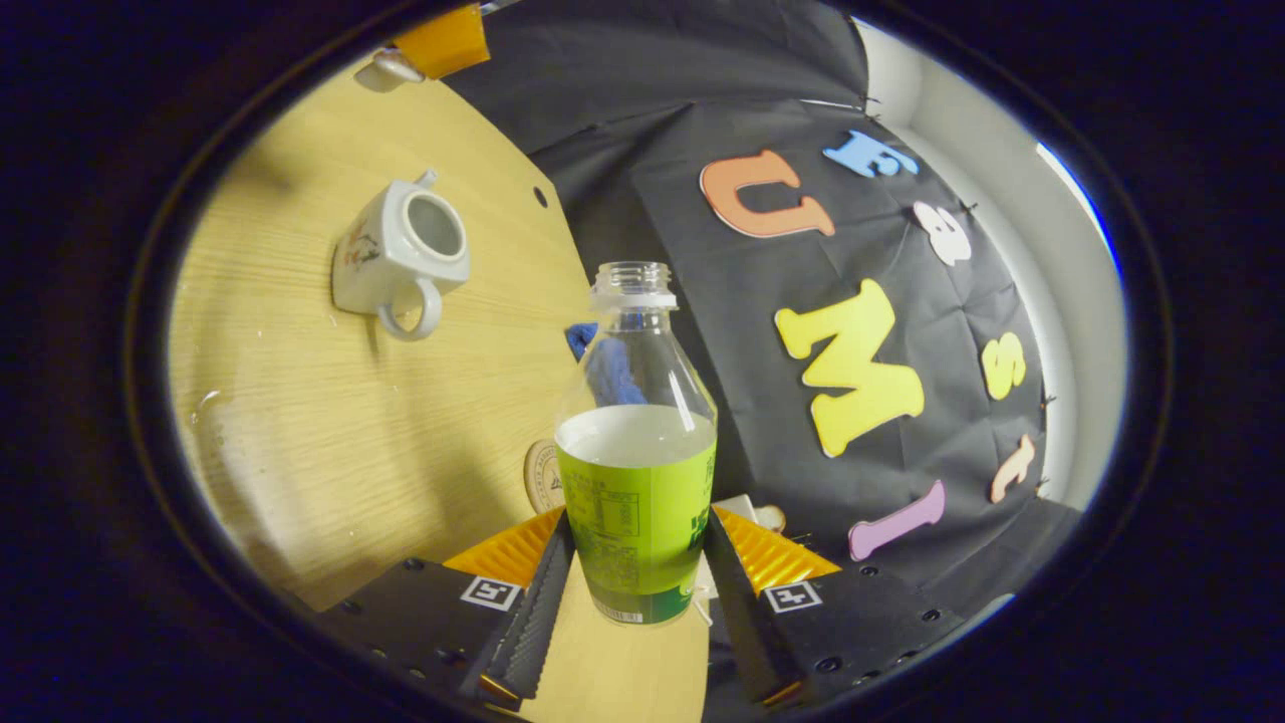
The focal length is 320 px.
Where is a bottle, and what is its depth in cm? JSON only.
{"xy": [635, 423], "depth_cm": 9.6}
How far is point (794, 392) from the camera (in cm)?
58.5
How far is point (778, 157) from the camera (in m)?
0.67
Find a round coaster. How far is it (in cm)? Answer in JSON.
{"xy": [542, 475], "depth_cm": 24.5}
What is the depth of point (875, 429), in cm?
54.6
